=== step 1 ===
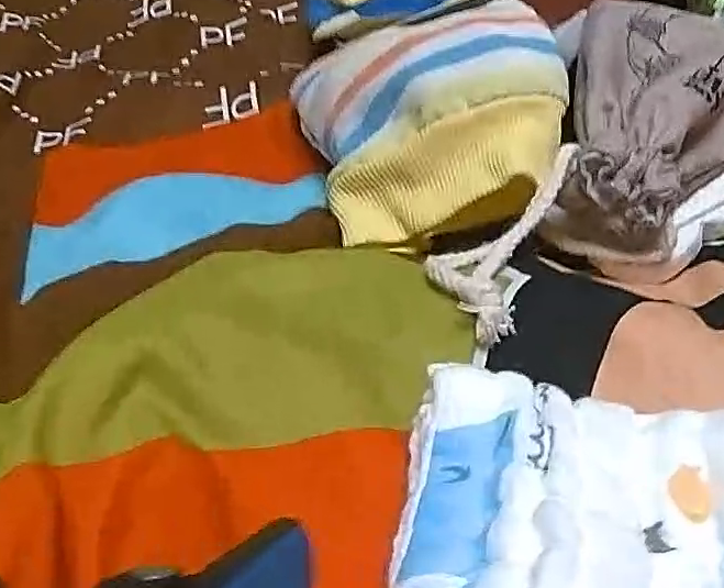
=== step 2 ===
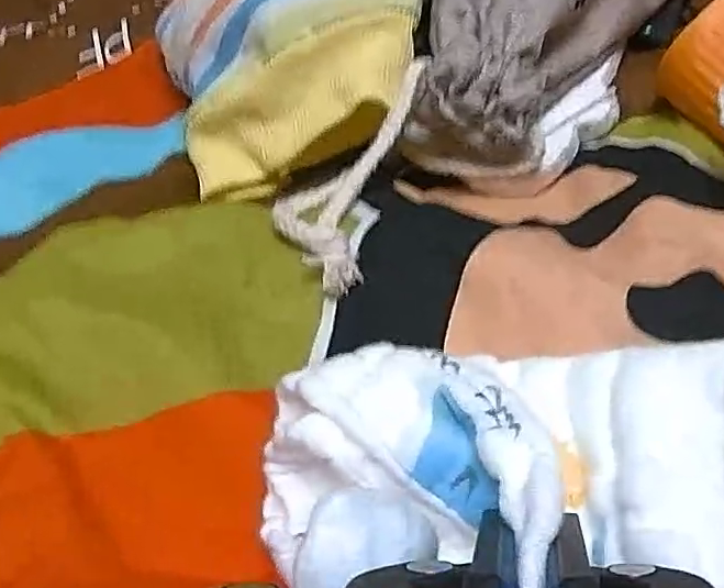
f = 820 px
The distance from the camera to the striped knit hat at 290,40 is 0.285 meters.
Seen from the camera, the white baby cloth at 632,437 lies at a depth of 0.165 meters.
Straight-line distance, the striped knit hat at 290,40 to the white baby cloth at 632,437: 0.190 meters.
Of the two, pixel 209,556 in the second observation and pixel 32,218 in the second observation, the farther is pixel 32,218 in the second observation.
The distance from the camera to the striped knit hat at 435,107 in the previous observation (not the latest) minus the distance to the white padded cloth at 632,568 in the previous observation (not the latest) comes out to 0.149 meters.
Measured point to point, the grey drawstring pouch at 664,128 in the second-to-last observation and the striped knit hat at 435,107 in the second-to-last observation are 0.086 meters apart.
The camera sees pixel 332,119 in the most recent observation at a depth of 0.279 meters.
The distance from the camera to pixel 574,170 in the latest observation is 0.283 meters.
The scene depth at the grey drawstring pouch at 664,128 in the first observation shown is 0.287 meters.
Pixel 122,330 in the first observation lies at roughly 0.245 meters from the camera.
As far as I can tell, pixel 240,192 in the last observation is 0.298 meters from the camera.
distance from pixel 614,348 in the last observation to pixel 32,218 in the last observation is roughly 0.235 meters
